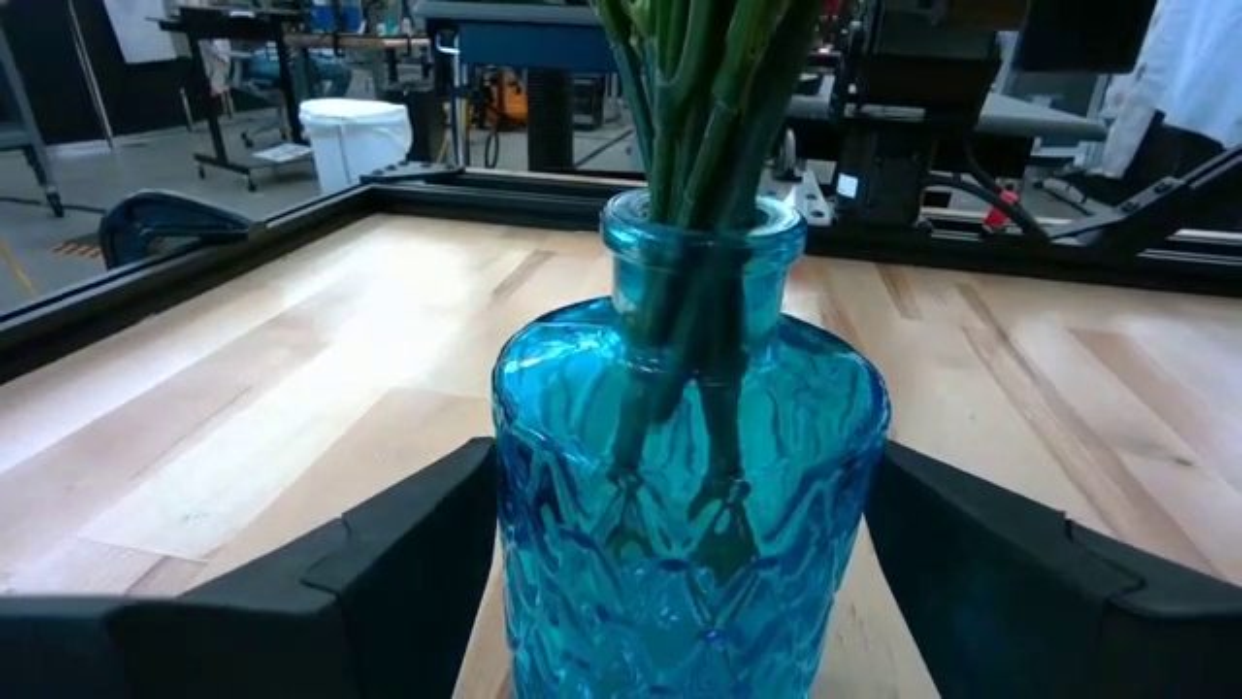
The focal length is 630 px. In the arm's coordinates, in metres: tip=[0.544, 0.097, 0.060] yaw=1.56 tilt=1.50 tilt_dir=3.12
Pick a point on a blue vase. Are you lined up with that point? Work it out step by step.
Blue vase: at (689, 486)
Spot straight below the gripper: below the image
Error right in the image ≈ -0.002 m
Error up in the image ≈ -0.021 m (measured parallel to the ground, though from here the point appears above the landing spot)
Image right, in the arm's axes = (cos(yaw), sin(yaw)) = (cos(1.56), sin(1.56)) = (0.011, 1.000)
Image up, in the arm's axes = (-sin(yaw), cos(yaw)) = (-1.000, 0.011)
Move = error right × image right + error up × image up = -0.002 × (0.011, 1.000) + (-0.021) × (-1.000, 0.011) = (0.021, -0.002) m
New position = tip + move = (0.544, 0.097) + (0.021, -0.002) = (0.565, 0.095) m
Distance to move = √(0.021² + (-0.002)²) = 0.021 m
Lined up (within 0.02 m)? 0.021 ≥ 0.02, so no
